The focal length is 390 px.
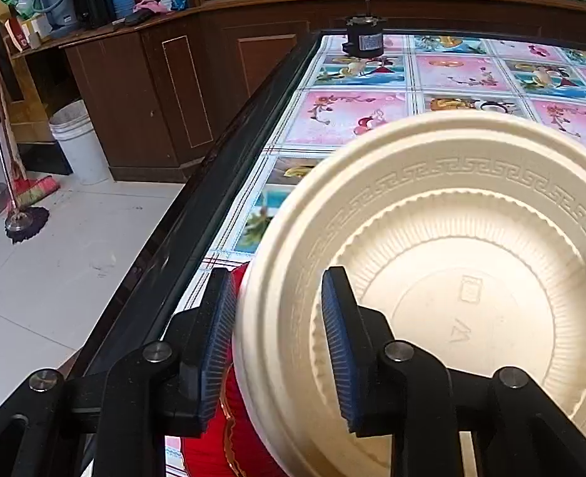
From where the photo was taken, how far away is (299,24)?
1.201 meters

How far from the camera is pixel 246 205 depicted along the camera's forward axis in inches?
12.49

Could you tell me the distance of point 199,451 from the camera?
13.4 cm

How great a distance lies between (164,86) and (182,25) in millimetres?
250

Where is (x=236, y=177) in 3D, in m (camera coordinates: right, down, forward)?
(-0.052, -0.055, 0.347)

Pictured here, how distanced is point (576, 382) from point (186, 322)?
0.426ft

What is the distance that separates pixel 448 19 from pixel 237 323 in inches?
52.44

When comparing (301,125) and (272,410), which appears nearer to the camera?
(272,410)

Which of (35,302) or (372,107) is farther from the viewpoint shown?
(35,302)

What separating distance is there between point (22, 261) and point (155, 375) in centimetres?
171.8

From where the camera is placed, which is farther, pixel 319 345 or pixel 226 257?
pixel 226 257

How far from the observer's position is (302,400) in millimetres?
102

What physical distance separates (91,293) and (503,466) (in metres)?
1.390

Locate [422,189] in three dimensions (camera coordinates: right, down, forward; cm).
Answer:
(5.0, -1.8, 14.1)

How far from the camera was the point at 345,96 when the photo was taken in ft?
1.448

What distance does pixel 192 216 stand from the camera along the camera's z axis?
313mm

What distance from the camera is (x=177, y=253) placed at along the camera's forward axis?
28.3 cm

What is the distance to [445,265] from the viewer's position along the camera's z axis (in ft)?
0.457

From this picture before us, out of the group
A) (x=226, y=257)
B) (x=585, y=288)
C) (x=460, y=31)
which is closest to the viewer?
(x=585, y=288)

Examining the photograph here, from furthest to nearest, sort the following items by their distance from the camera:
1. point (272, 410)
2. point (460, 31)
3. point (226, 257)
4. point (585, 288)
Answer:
point (460, 31) > point (226, 257) > point (585, 288) > point (272, 410)

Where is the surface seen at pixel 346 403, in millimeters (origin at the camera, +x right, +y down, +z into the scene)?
(12, 36, 77)

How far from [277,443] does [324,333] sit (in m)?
0.045

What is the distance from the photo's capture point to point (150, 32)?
1201 millimetres
